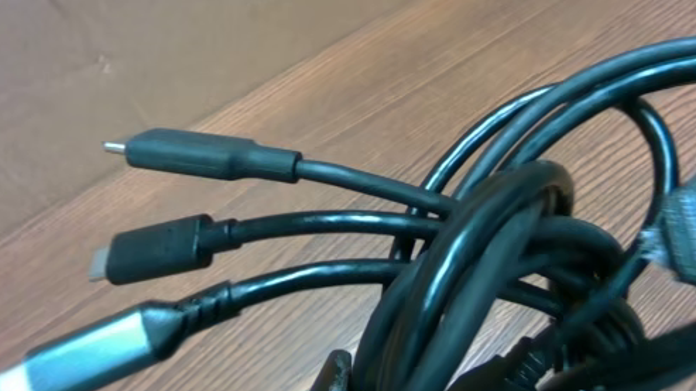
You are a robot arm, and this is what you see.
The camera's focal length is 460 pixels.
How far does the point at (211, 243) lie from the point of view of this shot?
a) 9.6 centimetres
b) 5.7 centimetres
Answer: a
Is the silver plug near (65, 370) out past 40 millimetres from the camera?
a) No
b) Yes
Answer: b
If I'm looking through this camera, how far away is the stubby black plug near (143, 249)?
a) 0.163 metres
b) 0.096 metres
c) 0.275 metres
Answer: b
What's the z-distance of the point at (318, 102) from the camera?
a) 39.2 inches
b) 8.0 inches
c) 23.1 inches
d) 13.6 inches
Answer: c
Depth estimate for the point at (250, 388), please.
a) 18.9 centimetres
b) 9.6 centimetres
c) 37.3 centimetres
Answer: c
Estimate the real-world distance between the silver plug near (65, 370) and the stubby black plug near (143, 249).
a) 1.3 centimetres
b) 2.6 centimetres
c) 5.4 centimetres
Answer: b
